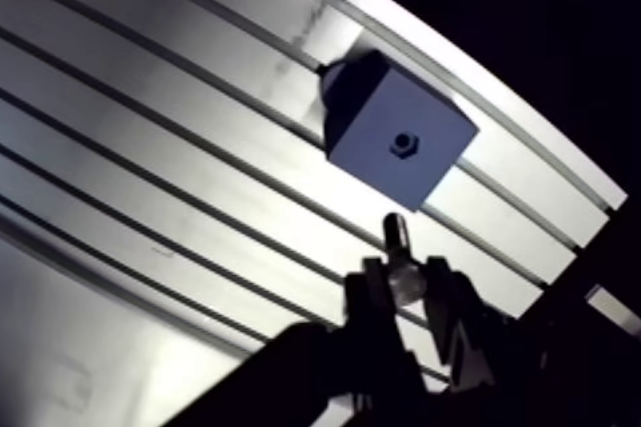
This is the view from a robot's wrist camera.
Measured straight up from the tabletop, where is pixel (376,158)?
0.071 m
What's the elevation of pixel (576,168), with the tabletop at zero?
0.000 m
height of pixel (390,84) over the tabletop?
0.073 m
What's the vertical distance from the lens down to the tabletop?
0.387 m
